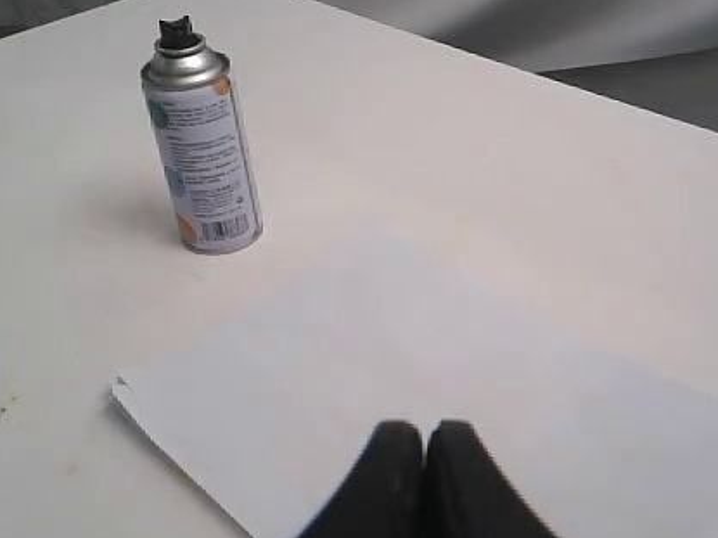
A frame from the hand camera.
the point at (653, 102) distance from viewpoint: 105.7 centimetres
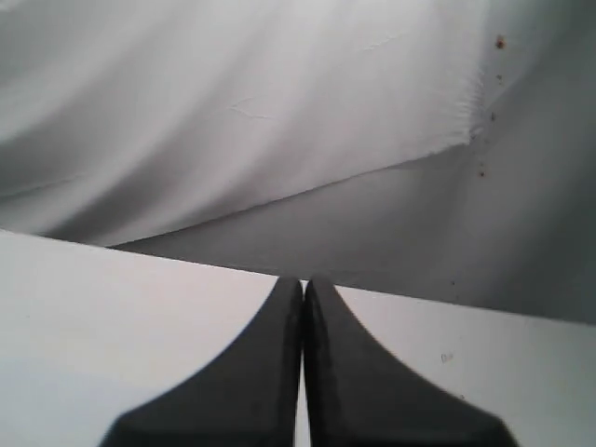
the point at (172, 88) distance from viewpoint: 95.8 centimetres
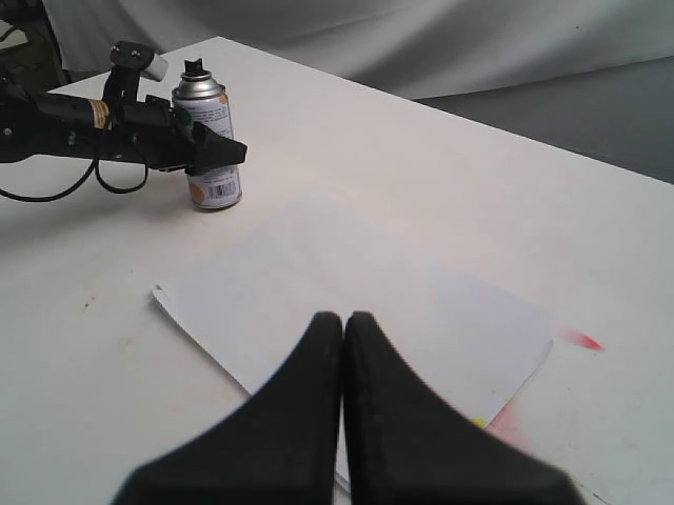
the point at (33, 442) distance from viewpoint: 38.7 centimetres
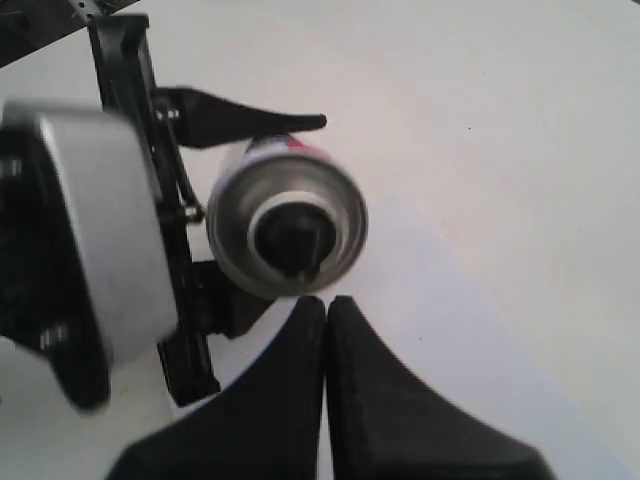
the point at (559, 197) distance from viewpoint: 36.9 centimetres
